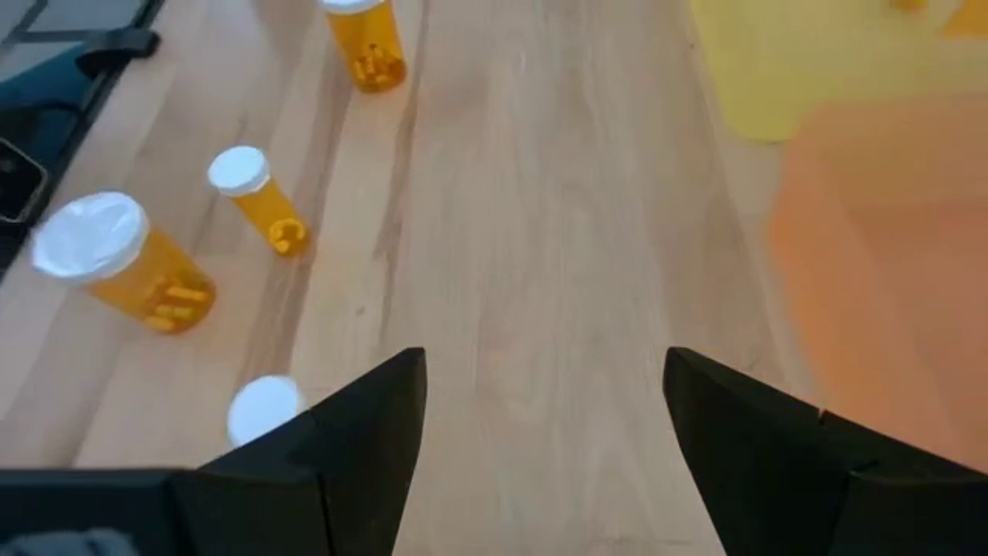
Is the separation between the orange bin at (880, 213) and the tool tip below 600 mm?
yes

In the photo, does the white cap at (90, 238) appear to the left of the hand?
yes

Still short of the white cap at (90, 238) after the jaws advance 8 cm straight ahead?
yes

